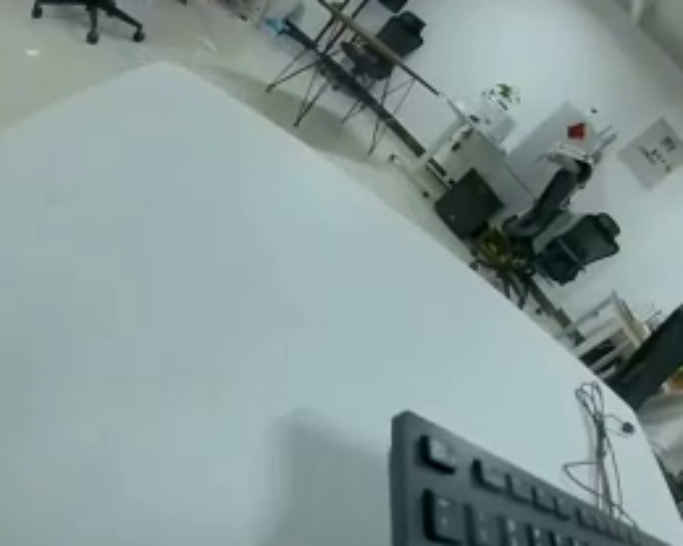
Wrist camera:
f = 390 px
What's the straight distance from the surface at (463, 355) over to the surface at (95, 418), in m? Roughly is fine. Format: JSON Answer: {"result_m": 0.24}
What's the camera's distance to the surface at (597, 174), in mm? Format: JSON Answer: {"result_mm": 3408}
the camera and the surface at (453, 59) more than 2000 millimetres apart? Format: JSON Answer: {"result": true}
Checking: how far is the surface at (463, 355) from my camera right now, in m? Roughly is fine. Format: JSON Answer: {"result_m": 0.29}
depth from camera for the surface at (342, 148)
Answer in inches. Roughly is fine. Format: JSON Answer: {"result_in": 117}
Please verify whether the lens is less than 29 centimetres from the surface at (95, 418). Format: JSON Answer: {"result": true}
